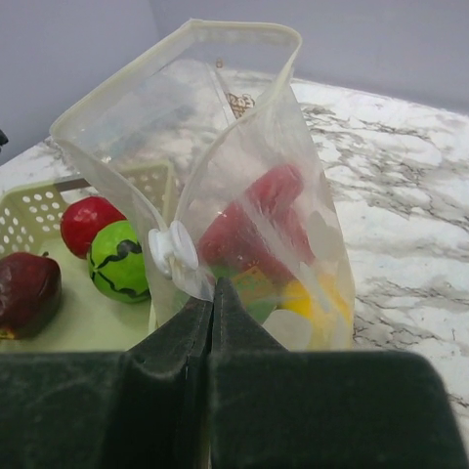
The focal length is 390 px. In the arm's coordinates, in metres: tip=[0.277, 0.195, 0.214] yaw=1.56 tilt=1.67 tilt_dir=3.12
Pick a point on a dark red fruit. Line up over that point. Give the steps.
Dark red fruit: at (21, 287)
Spot straight below the gripper: (269, 451)
Error right in the picture ≈ -0.217 m
Error up in the picture ≈ 0.133 m
Picture right, in the arm's axes = (cos(yaw), sin(yaw)) = (cos(1.56), sin(1.56)) = (0.011, 1.000)
Picture up, in the arm's axes = (-sin(yaw), cos(yaw)) = (-1.000, 0.011)
Move = error right * picture right + error up * picture up = -0.217 * (0.011, 1.000) + 0.133 * (-1.000, 0.011) = (-0.135, -0.216) m
New position = tip + move = (0.277, 0.195) + (-0.135, -0.216) = (0.142, -0.021) m
Distance to move = sqrt((-0.135)^2 + (-0.216)^2) = 0.255 m
Lined up before moving (within 0.02 m)? 0.255 >= 0.02, so no
